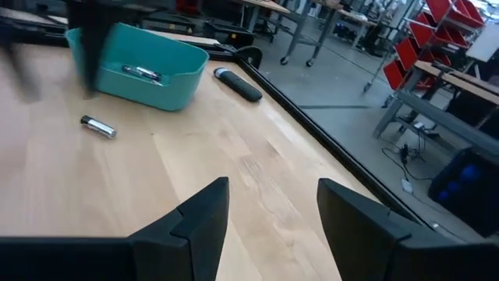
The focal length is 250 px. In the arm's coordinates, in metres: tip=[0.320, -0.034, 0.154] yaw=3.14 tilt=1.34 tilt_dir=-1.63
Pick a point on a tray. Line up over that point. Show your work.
Tray: at (156, 87)
Where the gripper would land: below the image
Offset right in the image ≈ -0.137 m
Offset up in the image ≈ 0.292 m
Image right, in the arm's axes = (cos(yaw), sin(yaw)) = (cos(3.14), sin(3.14)) = (-1.000, 0.002)
Image up, in the arm's axes = (-sin(yaw), cos(yaw)) = (-0.002, -1.000)
Move = offset right * image right + offset up * image up = -0.137 * (-1.000, 0.002) + 0.292 * (-0.002, -1.000) = (0.136, -0.292) m
Goal = tip + move = (0.320, -0.034) + (0.136, -0.292) = (0.456, -0.326) m
Length of the move = sqrt(0.136^2 + (-0.292)^2) = 0.322 m
Lined up to begin with (within 0.02 m)? 0.322 >= 0.02, so no
